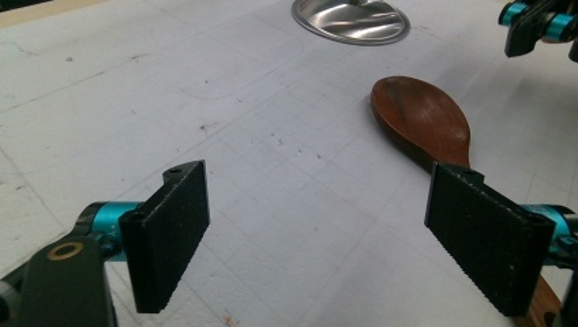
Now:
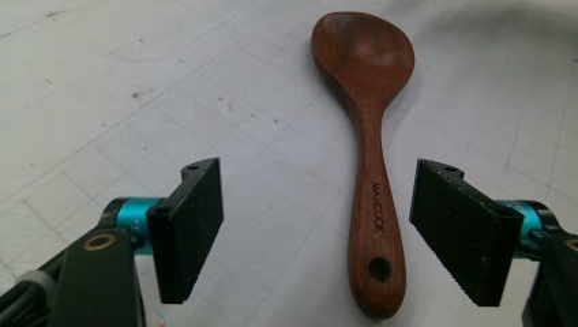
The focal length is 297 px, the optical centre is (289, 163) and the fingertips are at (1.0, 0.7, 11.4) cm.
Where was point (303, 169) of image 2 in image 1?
[343, 199]
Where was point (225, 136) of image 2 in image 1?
[277, 167]
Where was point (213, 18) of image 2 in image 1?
[265, 65]
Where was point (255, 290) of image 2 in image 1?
[304, 297]
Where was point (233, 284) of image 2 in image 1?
[286, 290]
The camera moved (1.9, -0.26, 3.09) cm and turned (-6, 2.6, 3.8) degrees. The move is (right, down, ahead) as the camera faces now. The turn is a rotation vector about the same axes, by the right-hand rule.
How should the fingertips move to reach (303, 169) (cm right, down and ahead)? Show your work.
Match in image 1: (343, 199)
Lens distortion: small
Corrected for the turn = (343, 199) rotated by (6, -2.6, -3.8) degrees = (330, 164)
Disparity in x = 330 - 303 = 27 px
Pixels from centre = 330 - 289 = 41 px
Depth = (focal length * move right - pixels from centre * move ahead) / disparity = (297 * 1.9 - 41 * 3.09) / 27 = (564.3 - 126.69) / 27 = 437.61 / 27 = 16.2 cm
Right of the camera = (x - centre x) * depth / focal length = (303 - 289) * 16.2 / 297 = 0.8 cm
Down from the camera = (y - centre y) * depth / focal length = (169 - 163) * 16.2 / 297 = 0.3 cm
Offset = (right, down, depth) - fingertips = (0.8, 0.3, 16.2) - (1.0, 0.7, 11.4) = (-0.2, -0.4, 4.8) cm
Is that point where the fingertips would close? no
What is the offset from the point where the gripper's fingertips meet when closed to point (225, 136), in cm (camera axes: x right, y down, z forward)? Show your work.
Match in image 1: (277, 167)
Lens distortion: small
Corrected for the turn = (277, 167) rotated by (6, -2.6, -3.8) degrees = (263, 137)
Disparity in x = 263 - 225 = 38 px
Pixels from centre = 263 - 289 = -26 px
Depth = (focal length * move right - pixels from centre * move ahead) / disparity = (297 * 1.9 - (-26) * 3.09) / 38 = (564.3 - (-80.34)) / 38 = 644.64 / 38 = 17.0 cm
Right of the camera = (x - centre x) * depth / focal length = (225 - 289) * 17.0 / 297 = -3.7 cm
Down from the camera = (y - centre y) * depth / focal length = (136 - 163) * 17.0 / 297 = -1.5 cm
Offset = (right, down, depth) - fingertips = (-3.7, -1.5, 17.0) - (1.0, 0.7, 11.4) = (-4.7, -2.2, 5.6) cm
Is that point where the fingertips would close? no
